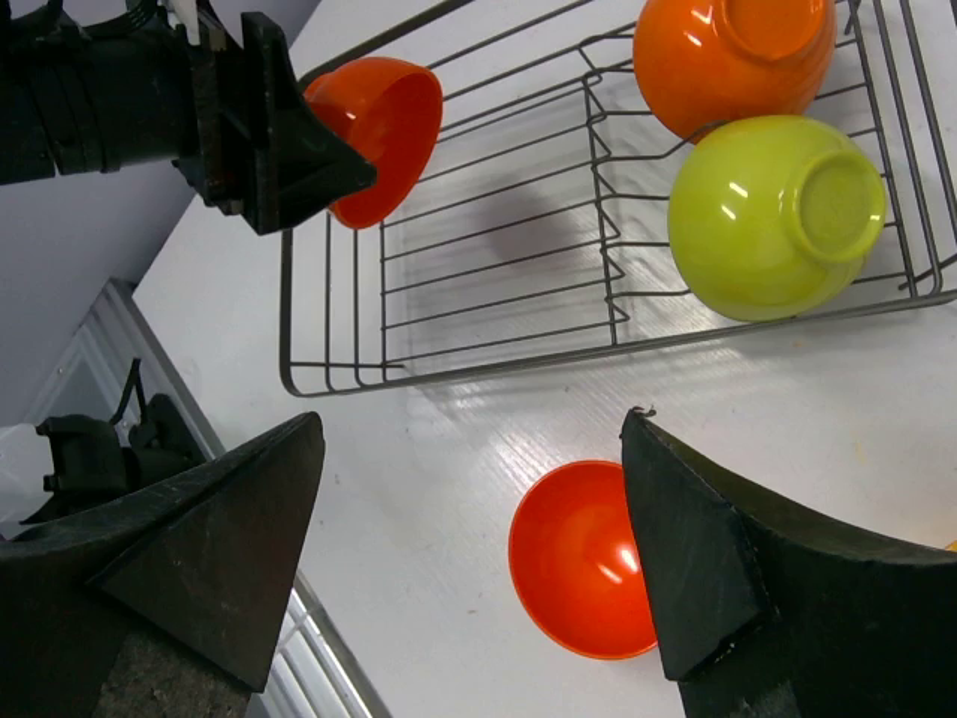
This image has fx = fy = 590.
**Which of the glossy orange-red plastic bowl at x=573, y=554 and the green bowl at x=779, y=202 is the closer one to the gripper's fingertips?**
green bowl

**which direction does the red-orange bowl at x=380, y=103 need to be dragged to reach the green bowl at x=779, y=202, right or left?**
right

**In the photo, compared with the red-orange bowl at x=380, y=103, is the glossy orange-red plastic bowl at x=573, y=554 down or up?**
down

